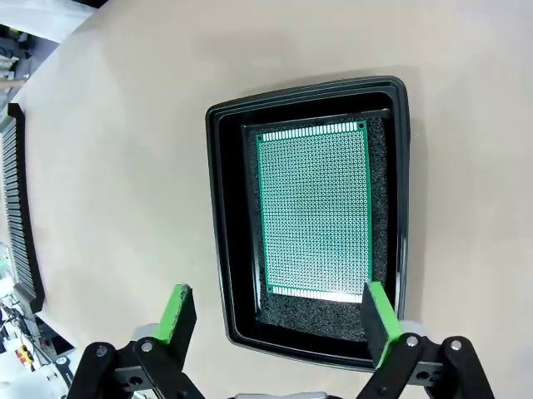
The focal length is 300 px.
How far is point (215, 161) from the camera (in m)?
0.21
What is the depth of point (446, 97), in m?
0.16
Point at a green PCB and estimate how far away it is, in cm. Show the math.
Pixel: (313, 166)
Edge pixels: (311, 127), (321, 298)
Size in the image = √((321 - 311)² + (298 - 127)²) = 171 px
Real size ≈ 12.1 cm
Depth = focal length × real size / size in the image = 300 × 12.1 / 171 = 21.2 cm
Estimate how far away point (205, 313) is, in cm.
28.6
